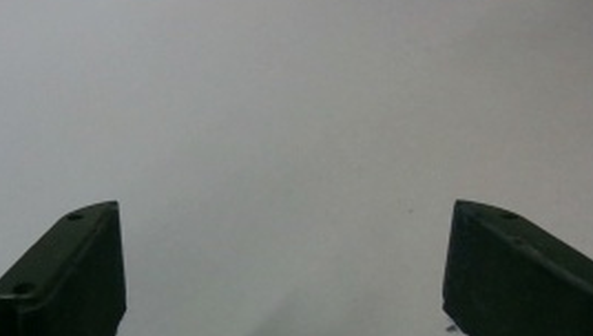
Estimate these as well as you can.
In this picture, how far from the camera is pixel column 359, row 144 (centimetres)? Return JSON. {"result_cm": 19.2}
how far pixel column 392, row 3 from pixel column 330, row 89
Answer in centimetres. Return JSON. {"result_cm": 7.4}
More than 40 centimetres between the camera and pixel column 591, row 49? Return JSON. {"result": false}
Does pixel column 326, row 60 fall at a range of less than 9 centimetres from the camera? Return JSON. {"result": false}
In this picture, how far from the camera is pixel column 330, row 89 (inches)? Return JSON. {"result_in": 8.4}
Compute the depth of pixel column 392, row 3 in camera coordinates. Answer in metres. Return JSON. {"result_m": 0.256}
